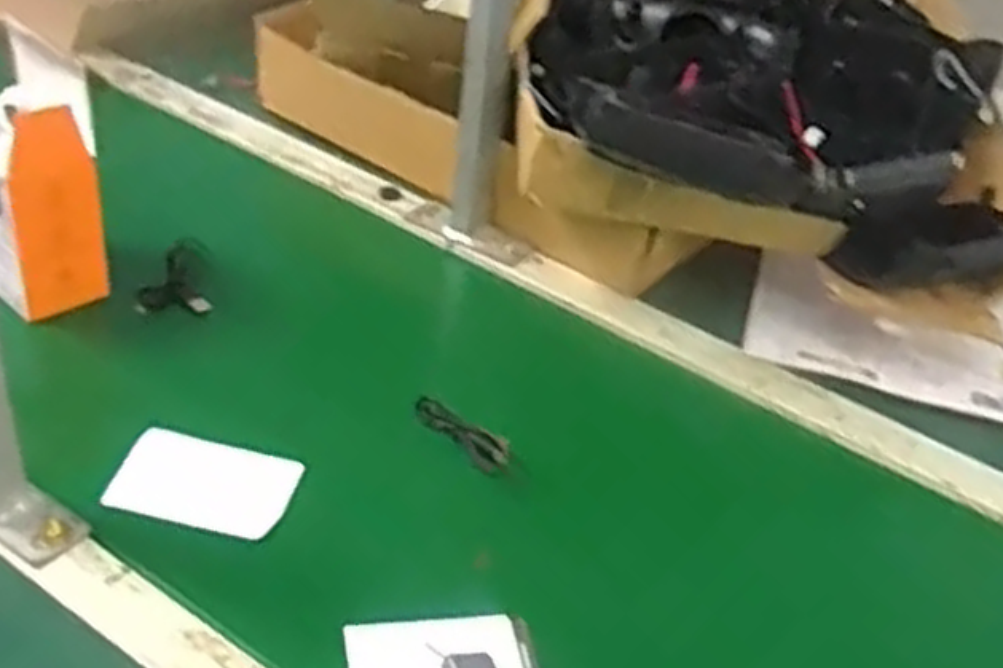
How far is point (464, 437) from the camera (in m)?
0.74
